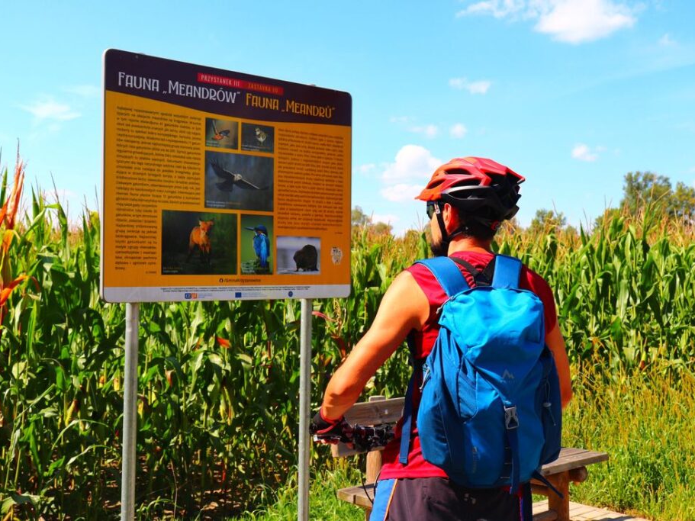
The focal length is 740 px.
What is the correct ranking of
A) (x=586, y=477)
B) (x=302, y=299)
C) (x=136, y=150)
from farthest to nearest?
1. (x=586, y=477)
2. (x=302, y=299)
3. (x=136, y=150)

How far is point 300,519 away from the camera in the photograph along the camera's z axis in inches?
148

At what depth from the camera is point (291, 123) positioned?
3.73m

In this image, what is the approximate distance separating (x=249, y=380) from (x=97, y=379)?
1063 millimetres

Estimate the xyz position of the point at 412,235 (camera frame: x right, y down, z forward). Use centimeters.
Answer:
(73, -28, 834)

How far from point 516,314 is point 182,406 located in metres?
3.56

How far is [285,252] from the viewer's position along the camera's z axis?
371 centimetres

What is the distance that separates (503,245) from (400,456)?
21.1 feet

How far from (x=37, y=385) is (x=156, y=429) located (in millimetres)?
885

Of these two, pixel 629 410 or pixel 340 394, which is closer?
pixel 340 394

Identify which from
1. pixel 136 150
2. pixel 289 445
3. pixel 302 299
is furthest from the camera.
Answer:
pixel 289 445

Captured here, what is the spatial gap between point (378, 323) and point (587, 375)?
19.5ft

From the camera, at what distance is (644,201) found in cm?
855

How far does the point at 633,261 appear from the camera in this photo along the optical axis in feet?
26.1

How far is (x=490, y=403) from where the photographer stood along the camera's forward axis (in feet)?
6.98

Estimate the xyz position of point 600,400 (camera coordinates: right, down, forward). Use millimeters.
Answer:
(2401, 1327, 7071)

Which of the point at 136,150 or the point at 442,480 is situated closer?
the point at 442,480

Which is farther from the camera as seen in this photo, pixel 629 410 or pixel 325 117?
pixel 629 410

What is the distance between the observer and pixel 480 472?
2166 mm

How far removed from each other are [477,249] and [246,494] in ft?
12.4

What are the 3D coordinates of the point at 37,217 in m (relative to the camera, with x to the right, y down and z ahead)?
(-2.08, -0.29, 5.01)

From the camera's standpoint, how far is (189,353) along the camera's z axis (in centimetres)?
522

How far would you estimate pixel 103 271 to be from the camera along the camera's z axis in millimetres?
3087
